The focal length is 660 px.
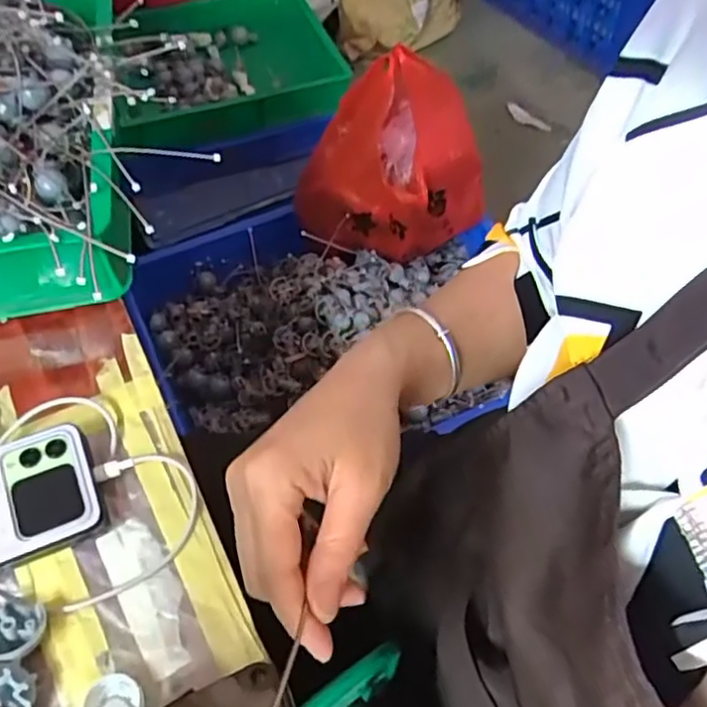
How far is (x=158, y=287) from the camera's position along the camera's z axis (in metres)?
1.106

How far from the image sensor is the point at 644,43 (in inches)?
10.70

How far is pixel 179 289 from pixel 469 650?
85.1 centimetres

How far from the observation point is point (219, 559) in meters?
0.420

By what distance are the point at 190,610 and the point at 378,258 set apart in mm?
735

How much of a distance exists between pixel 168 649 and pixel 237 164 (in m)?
1.103

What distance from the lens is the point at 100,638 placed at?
39.0 centimetres

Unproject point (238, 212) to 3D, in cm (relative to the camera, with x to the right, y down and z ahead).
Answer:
(-22.1, -27.0, 127.4)

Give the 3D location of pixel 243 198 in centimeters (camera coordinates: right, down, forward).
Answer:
(-23.3, -33.0, 140.4)

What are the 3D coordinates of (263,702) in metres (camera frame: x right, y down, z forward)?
(-0.046, 0.180, 0.341)

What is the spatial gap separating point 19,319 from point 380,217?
58.5 centimetres

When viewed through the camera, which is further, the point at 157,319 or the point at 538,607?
the point at 157,319

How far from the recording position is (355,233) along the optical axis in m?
1.015

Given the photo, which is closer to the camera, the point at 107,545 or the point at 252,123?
the point at 107,545

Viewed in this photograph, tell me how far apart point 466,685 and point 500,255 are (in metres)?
0.284

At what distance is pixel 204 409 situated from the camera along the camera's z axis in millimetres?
1002

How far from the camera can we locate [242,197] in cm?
139.7

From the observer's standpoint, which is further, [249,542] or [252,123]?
[252,123]

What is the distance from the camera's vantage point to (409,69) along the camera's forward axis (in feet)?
3.053

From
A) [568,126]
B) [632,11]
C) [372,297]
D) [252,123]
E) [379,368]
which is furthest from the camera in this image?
[632,11]

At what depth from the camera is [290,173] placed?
4.667 feet

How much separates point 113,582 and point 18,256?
24.2cm

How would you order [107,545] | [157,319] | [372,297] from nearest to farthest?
[107,545], [372,297], [157,319]
